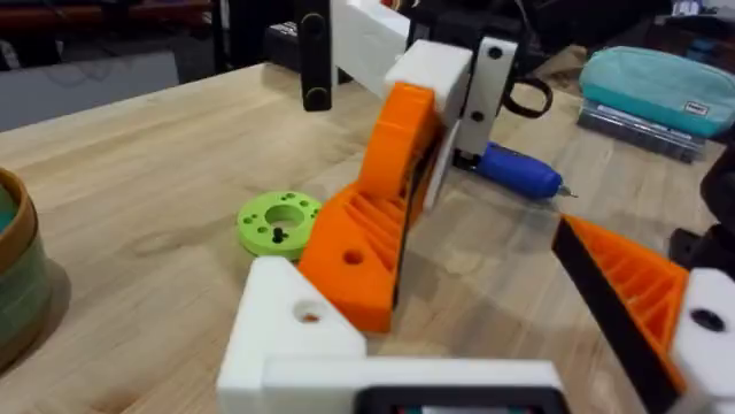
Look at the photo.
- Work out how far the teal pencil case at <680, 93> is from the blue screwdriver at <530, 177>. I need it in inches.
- 15.3 inches
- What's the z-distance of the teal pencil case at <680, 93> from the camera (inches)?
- 26.9 inches
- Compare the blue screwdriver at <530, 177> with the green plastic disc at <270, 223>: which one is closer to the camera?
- the green plastic disc
